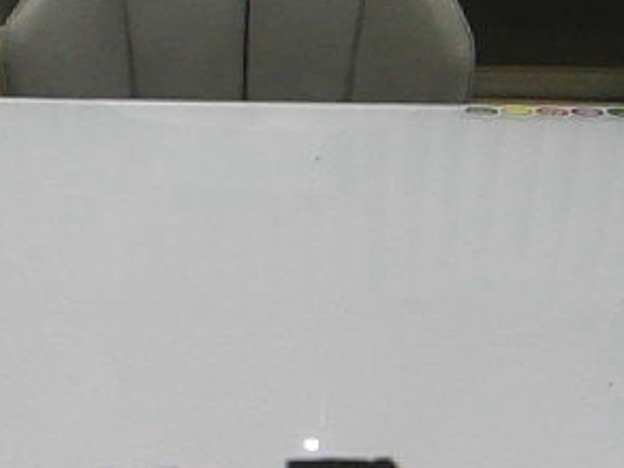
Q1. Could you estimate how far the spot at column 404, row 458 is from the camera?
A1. 437 millimeters.

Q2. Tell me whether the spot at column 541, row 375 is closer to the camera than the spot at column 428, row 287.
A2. Yes.

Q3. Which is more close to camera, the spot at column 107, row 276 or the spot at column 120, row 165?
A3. The spot at column 107, row 276.

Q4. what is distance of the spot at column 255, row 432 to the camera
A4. 448 millimeters.

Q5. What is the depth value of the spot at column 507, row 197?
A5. 700 millimeters.

